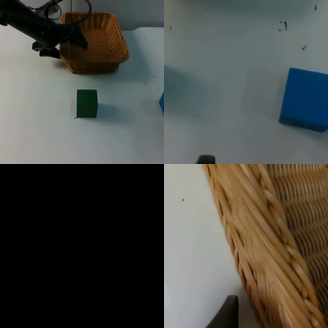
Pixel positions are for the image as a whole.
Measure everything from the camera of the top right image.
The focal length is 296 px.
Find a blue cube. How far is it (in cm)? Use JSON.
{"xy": [309, 98], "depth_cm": 28.7}
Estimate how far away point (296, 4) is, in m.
0.37
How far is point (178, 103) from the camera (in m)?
0.36
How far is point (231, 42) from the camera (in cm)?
37.1
